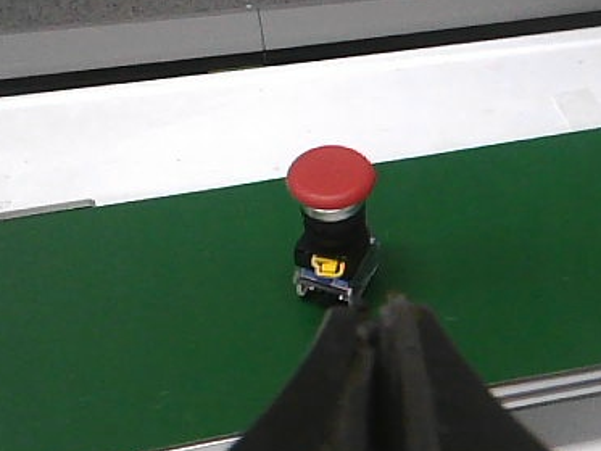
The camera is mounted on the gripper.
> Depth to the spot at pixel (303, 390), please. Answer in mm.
It's about 92mm away.
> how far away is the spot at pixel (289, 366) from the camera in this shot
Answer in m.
Around 0.361m.
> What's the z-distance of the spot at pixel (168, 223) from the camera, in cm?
Estimated at 42.7cm.
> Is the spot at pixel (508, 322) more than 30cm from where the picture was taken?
Yes
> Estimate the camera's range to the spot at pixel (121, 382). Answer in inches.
14.4in from the camera.
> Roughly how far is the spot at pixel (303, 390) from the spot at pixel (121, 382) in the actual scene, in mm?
They're about 290mm apart.
